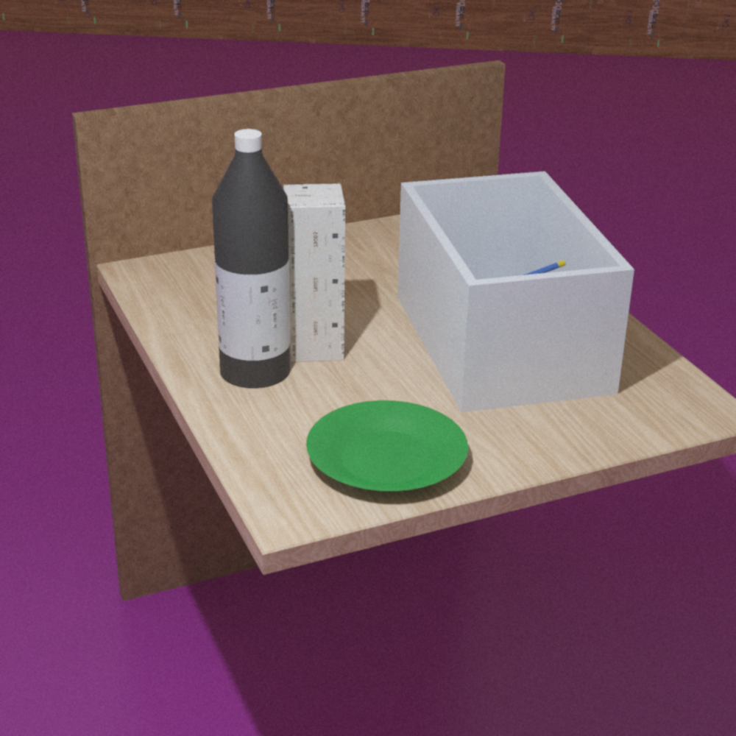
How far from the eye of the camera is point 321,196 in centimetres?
162.2

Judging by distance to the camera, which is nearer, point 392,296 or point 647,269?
point 392,296

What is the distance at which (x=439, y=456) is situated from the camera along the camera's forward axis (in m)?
1.51

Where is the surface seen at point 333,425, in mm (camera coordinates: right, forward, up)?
(-39, 1549, -66)

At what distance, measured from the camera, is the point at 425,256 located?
5.540 feet

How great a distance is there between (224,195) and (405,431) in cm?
34.2

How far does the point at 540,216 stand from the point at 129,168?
573 millimetres

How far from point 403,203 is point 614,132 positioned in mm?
2541

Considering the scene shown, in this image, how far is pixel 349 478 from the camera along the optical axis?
146.5cm

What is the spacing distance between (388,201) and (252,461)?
68.8 cm

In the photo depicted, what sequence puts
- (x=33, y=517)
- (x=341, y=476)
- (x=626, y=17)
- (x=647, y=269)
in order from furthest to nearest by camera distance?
(x=626, y=17)
(x=647, y=269)
(x=33, y=517)
(x=341, y=476)

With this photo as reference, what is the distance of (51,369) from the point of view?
2.88 meters

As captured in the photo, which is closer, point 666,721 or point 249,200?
point 249,200

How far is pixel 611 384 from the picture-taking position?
1.64 m

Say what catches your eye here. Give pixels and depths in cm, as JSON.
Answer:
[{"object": "plate", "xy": [387, 445], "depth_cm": 153.6}, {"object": "box", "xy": [316, 271], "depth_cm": 163.9}]

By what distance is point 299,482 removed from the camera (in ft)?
4.85

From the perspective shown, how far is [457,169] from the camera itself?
209.7 centimetres

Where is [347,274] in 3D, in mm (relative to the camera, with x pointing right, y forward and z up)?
(-29, 1916, 133)
